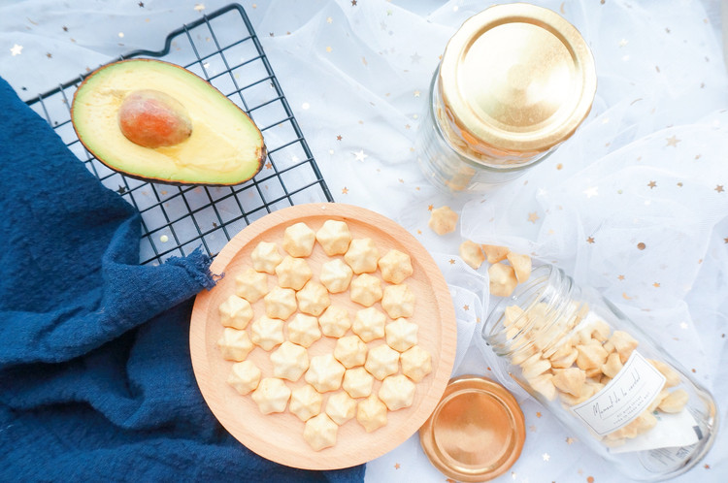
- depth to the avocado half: 46.2 cm
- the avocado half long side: 12.4 cm
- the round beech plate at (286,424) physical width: 17.9 cm
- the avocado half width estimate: 7.3 cm
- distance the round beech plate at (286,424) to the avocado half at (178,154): 19.2 cm
